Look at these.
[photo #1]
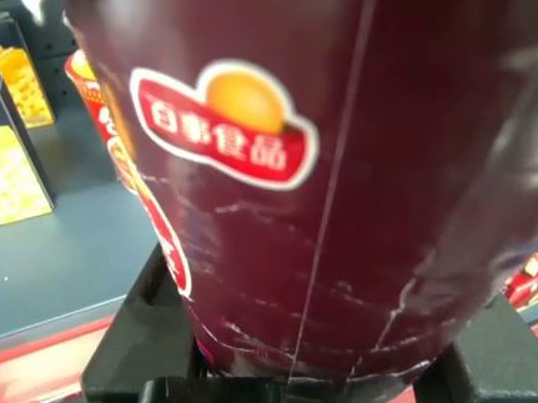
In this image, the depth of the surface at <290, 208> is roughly 43 mm.
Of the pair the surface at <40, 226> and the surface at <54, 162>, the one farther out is the surface at <54, 162>.
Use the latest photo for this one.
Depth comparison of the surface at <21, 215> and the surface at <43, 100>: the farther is the surface at <43, 100>.
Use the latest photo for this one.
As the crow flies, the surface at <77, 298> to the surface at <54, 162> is 157 mm.
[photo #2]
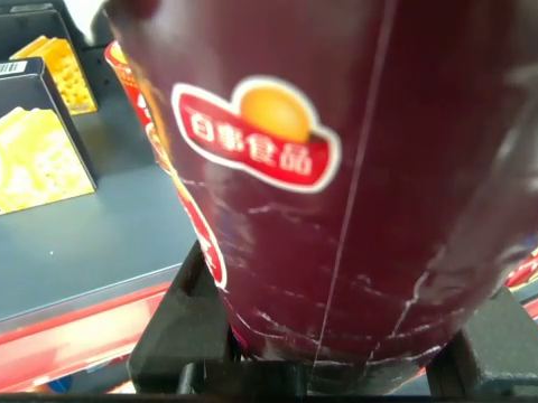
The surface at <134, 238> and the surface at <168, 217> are 30 mm apart.
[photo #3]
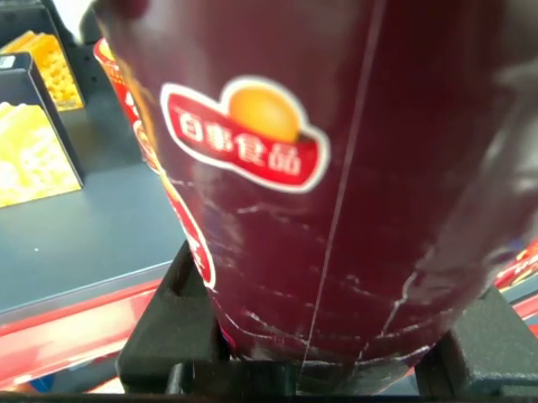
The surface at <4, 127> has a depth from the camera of 256 mm.
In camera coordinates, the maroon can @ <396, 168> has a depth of 35 mm.
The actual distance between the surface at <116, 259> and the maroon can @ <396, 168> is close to 261 mm.
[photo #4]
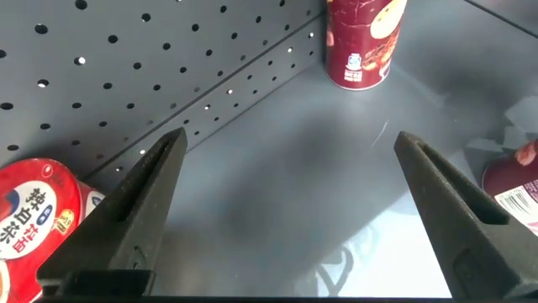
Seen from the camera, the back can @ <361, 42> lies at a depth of 222 mm.
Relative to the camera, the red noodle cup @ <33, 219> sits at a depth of 165 mm.
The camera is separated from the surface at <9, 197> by 173 mm.
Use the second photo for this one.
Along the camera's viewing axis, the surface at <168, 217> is 298 mm out.
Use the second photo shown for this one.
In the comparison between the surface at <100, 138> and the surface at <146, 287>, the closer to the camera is the surface at <146, 287>.
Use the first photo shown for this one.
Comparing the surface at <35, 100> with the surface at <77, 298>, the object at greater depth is the surface at <35, 100>.
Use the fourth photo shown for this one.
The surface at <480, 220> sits 82 mm from the camera.
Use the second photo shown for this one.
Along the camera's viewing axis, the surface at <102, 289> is 250 mm out.
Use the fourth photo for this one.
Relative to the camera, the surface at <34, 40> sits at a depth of 146 mm.
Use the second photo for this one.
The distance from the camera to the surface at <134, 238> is 283 mm.
